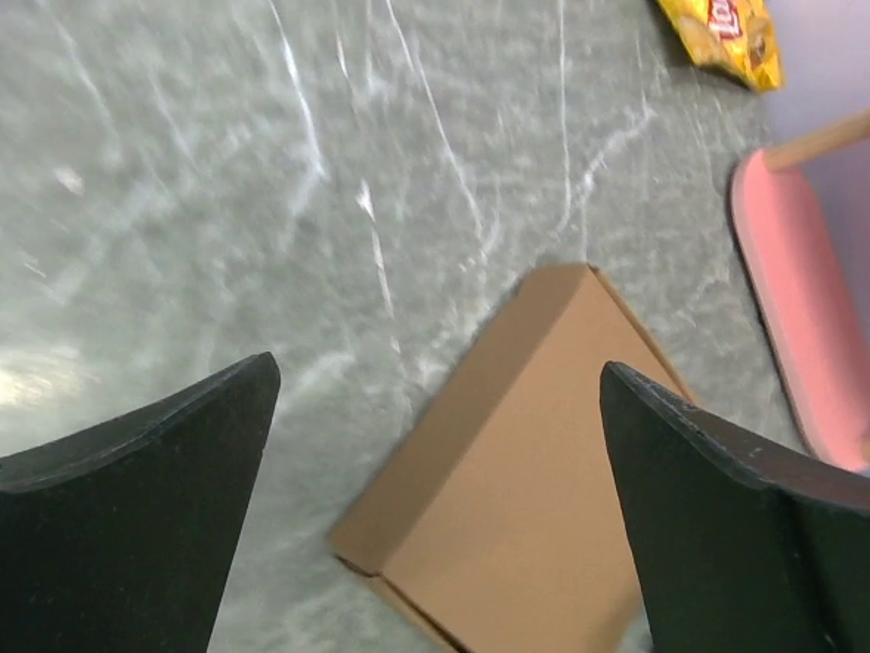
the cardboard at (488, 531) forward offset from the gripper tips along the approach axis: 34 mm
the cardboard left/right from fingers: right: 23 mm
